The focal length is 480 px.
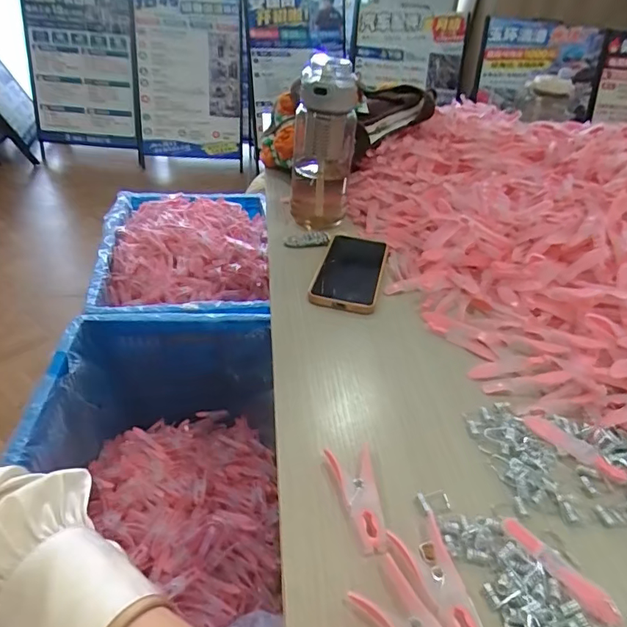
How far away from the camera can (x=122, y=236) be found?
50.30 inches

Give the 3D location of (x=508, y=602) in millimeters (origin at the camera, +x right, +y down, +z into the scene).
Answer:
(114, 169, 280)

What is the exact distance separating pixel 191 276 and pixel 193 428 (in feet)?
1.186

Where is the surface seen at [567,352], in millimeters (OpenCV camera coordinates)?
(244, 38, 459)

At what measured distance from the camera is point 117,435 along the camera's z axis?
1.037 metres

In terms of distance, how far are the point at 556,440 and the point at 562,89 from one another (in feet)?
3.346

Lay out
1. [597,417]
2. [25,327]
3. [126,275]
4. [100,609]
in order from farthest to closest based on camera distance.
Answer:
[25,327], [126,275], [597,417], [100,609]

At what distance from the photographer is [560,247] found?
1.826 feet

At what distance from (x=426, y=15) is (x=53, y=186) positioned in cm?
208.2

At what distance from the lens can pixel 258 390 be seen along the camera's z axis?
1.033 meters

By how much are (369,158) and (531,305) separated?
1.215 ft

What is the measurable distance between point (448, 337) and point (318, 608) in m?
0.297

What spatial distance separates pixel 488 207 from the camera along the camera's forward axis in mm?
621

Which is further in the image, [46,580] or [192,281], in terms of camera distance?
[192,281]

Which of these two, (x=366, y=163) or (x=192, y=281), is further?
(x=192, y=281)

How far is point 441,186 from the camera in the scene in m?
0.685

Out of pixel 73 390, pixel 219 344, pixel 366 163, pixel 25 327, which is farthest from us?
pixel 25 327

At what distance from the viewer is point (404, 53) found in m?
2.554

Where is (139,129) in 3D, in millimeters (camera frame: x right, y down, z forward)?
(-916, -966, 2512)

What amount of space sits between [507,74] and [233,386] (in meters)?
2.215

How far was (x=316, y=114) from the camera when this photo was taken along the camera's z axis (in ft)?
1.975

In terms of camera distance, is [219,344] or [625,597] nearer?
[625,597]

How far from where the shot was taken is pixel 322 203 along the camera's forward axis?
2.224 ft
